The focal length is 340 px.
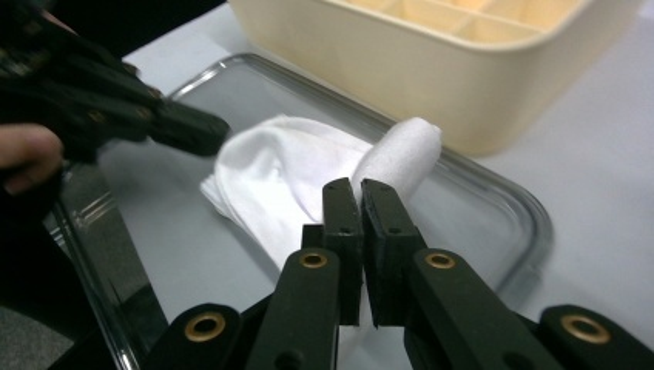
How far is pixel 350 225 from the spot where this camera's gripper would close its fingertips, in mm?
35

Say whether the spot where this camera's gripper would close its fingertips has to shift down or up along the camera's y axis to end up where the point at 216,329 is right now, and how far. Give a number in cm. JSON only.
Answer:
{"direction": "down", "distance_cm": 1.7}

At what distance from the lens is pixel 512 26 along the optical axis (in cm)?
18.4

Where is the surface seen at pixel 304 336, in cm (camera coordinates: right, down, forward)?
(-0.3, 2.3, 5.0)

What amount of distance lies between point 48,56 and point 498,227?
24.8cm

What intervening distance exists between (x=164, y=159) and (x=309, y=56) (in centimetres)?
13.6

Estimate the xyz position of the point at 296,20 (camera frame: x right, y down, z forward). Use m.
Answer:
(-0.020, -0.114, 0.231)

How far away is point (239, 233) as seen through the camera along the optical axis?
20.0cm

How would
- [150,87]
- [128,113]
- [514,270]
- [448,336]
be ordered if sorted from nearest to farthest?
[448,336]
[514,270]
[128,113]
[150,87]

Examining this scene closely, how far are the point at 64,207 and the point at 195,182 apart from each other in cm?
10.2

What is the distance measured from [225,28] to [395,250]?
0.370 m

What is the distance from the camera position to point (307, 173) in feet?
0.588

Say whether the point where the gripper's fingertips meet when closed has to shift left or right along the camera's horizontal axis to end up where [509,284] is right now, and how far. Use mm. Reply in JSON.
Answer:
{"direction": "right", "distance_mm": 74}

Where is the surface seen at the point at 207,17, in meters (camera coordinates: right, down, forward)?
(-0.141, -0.199, 0.396)

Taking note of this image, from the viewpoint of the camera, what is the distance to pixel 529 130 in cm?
19.9

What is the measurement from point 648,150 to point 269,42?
0.272 meters

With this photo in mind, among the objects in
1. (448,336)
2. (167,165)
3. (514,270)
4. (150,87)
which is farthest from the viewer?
(167,165)

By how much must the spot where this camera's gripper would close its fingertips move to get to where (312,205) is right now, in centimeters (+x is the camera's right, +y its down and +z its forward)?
(-1.6, 0.4, 6.3)

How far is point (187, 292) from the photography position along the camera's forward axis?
0.603 feet

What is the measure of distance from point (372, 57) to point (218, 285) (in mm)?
156

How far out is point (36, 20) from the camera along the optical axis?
7.08 inches

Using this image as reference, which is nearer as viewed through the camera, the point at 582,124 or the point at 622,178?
the point at 622,178

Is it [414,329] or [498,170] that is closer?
[414,329]

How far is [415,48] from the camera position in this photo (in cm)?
16.3

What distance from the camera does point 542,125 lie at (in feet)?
0.654

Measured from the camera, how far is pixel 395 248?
0.244ft

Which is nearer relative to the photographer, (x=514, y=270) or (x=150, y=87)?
(x=514, y=270)
